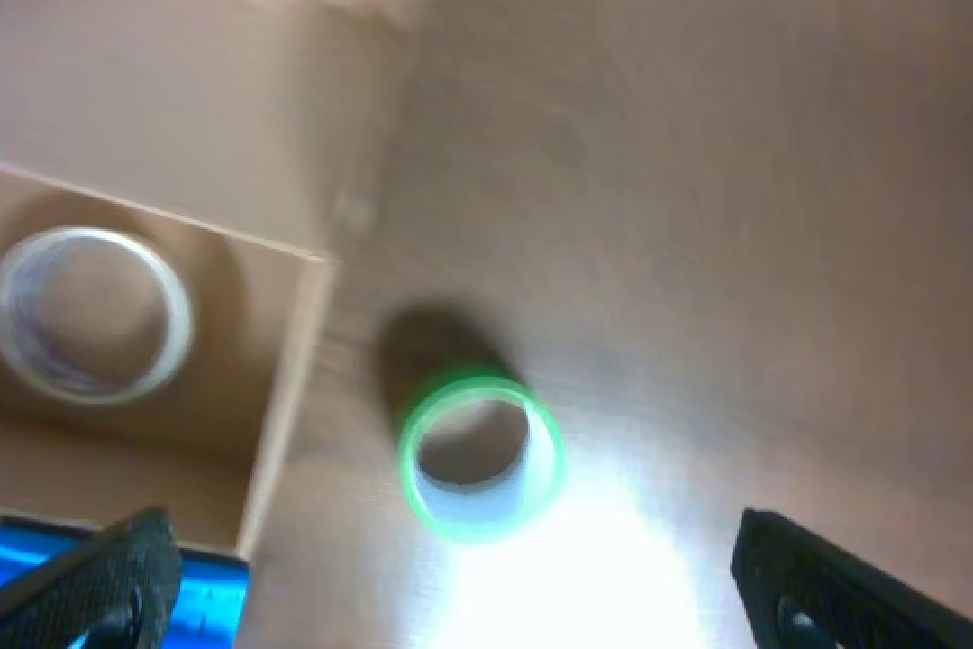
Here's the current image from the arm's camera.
approach-axis distance from fingertips to the white tape roll at (17, 287) ... 209 mm
in-plane offset from the tool axis to the blue block at (8, 550) ... 244 mm left, then 169 mm down
TCP lateral offset to the white tape roll at (17, 287) ... 234 mm left
estimated depth of the blue block at (8, 550) ... 310 mm
